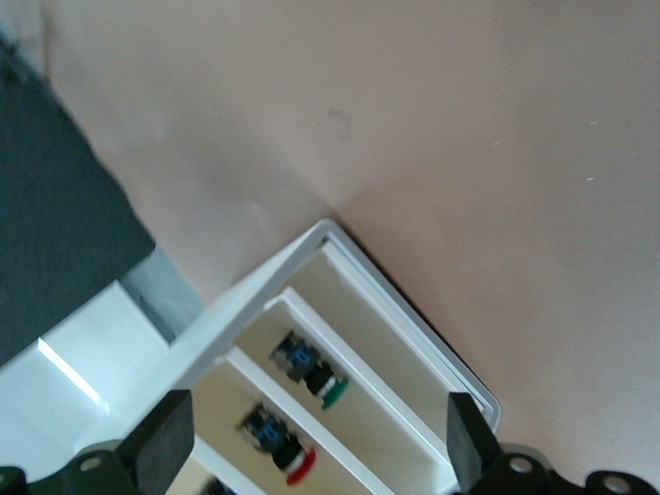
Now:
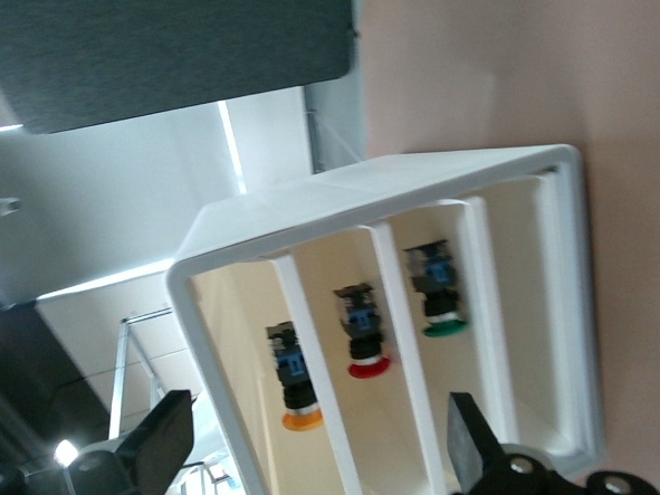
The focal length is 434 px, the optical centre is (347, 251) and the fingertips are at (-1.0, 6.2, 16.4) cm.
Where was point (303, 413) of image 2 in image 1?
out of view
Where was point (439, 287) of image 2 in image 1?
[310, 367]
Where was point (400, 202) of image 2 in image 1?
[235, 325]
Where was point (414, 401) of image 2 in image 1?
[352, 471]
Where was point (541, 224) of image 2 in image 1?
[345, 277]
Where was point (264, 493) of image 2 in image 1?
out of view
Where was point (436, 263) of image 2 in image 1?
[295, 351]
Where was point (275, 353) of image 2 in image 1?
out of view
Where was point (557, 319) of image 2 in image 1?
[400, 331]
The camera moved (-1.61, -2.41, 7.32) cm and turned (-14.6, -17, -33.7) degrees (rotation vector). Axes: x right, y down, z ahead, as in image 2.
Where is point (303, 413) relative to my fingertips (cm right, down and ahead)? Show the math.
In image 1: out of view, so can't triangulate
Depth ≈ 33.1 cm
Right of the camera = (x - centre x) · depth / focal length = (303 - 347) · 33.1 / 434 = -3.4 cm
Down from the camera = (y - centre y) · depth / focal length = (413 - 251) · 33.1 / 434 = 12.4 cm
From the fingertips = (right, down, depth) - fingertips = (-3.4, 12.4, 33.1) - (-1.0, 6.2, 16.4) = (-2.4, 6.2, 16.7) cm
Between the fingers? no
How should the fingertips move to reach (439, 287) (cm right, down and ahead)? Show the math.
In image 1: (310, 367)
Lens distortion: small
Without the rotation = (310, 367) rotated by (14.6, 17, 33.7) degrees = (407, 257)
Disparity in x = 407 - 439 = -32 px
Pixels from centre = 407 - 347 = 60 px
Depth = (focal length · move right - pixels from centre · move ahead) / disparity = (434 · (-1.61) - 60 · 7.32) / (-32) = (-698.74 - 439.2) / (-32) = -1137.94 / (-32) = 35.6 cm
Right of the camera = (x - centre x) · depth / focal length = (439 - 347) · 35.6 / 434 = 7.5 cm
Down from the camera = (y - centre y) · depth / focal length = (287 - 251) · 35.6 / 434 = 3.0 cm
From the fingertips = (right, down, depth) - fingertips = (7.5, 3.0, 35.6) - (-1.0, 6.2, 16.4) = (8.5, -3.2, 19.2) cm
Between the fingers? no
